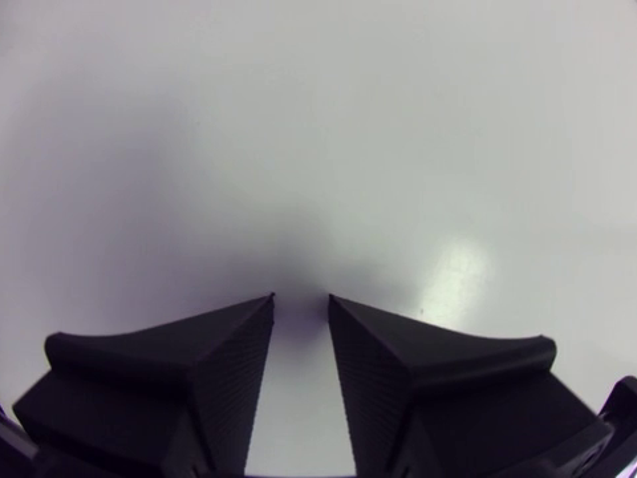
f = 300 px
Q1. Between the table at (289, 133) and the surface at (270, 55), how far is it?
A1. 4.0 cm

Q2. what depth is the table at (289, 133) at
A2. 11.5 cm

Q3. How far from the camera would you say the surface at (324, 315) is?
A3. 11.8 cm

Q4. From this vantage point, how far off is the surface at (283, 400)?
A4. 11.8 cm

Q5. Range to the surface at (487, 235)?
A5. 12.0 cm

